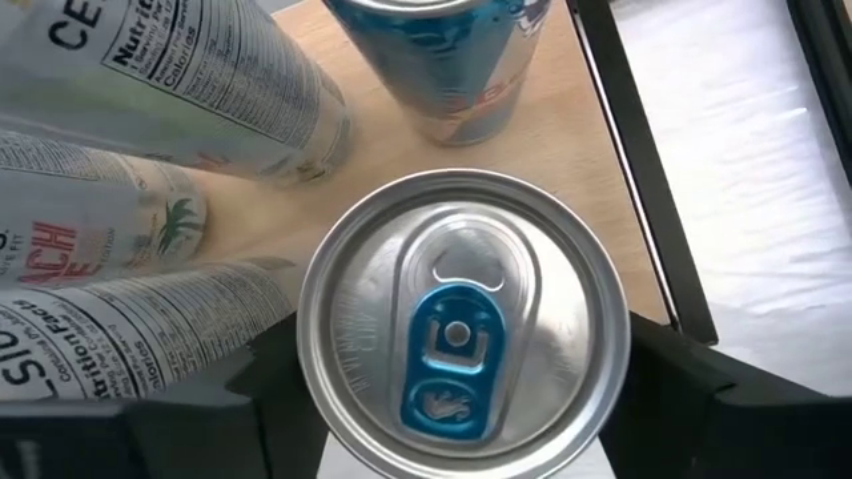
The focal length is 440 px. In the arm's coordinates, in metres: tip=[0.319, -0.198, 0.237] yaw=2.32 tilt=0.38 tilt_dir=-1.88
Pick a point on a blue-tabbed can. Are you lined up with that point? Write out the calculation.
Blue-tabbed can: pixel (465, 334)
Spot straight below the gripper: (465, 312)
Error right in the picture ≈ 0.003 m
Error up in the picture ≈ 0.002 m
Picture right, in the arm's axes = (cos(yaw), sin(yaw)) = (cos(2.32), sin(2.32)) = (-0.681, 0.732)
Picture up, in the arm's axes = (-sin(yaw), cos(yaw)) = (-0.732, -0.681)
Move = error right × picture right + error up × picture up = 0.003 × (-0.681, 0.732) + 0.002 × (-0.732, -0.681) = (-0.004, 0.001) m
Goal = tip + move = (0.319, -0.198) + (-0.004, 0.001) = (0.315, -0.197) m
Length of the move = √((-0.004)² + 0.001²) = 0.004 m
Lined up (within 0.02 m)? 0.004 < 0.02, so yes
